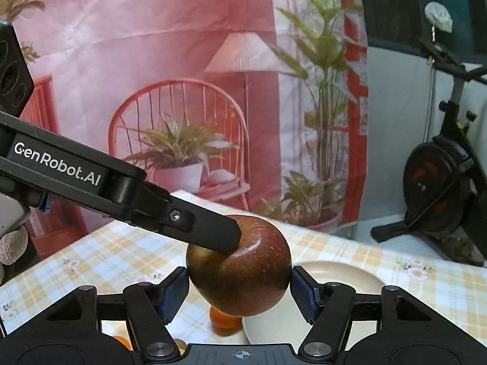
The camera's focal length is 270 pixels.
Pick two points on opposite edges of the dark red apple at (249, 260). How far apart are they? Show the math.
True size ≈ 5.2 cm
Edge pixels: (202, 296), (283, 236)
Size in the image = √((283 - 202)² + (296 - 236)²) = 101 px
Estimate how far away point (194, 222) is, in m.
0.111
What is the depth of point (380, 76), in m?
1.118
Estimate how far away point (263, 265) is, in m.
0.124
